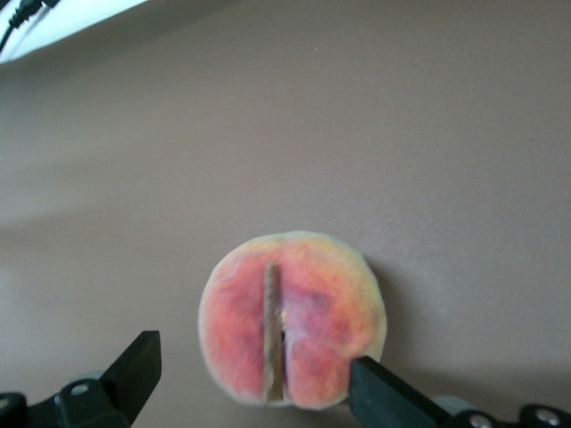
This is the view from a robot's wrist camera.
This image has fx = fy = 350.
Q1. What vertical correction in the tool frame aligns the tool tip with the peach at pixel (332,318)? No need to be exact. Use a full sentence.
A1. In tool coordinates, the vertical delta from the gripper's pointing axis to the peach is 1 inch up.

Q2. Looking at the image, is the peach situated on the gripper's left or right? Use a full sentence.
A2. To bring the tool in line with the peach, nudge it right.

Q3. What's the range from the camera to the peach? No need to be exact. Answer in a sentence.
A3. The distance between the camera and the peach comes out to 5 inches.

